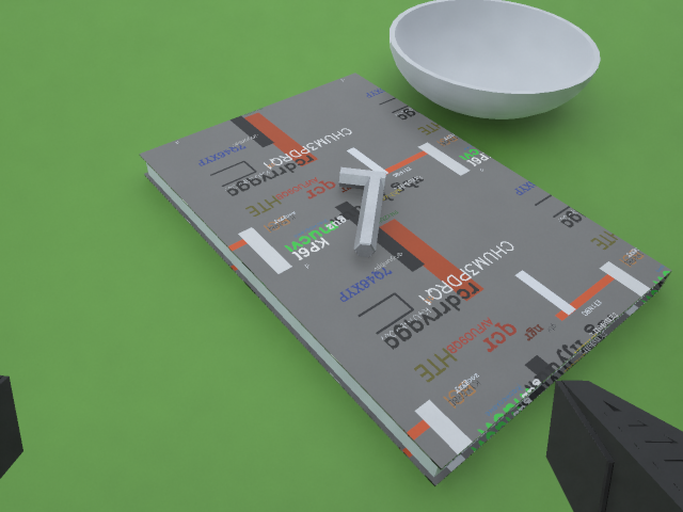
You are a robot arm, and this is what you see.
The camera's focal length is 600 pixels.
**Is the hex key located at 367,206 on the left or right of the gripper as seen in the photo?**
right

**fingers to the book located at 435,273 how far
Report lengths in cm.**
14

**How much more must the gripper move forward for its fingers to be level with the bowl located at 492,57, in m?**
0.31

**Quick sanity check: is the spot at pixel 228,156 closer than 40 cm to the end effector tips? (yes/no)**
Yes.

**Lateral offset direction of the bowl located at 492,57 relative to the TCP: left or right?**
right

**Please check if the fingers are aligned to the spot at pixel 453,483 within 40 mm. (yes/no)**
No.

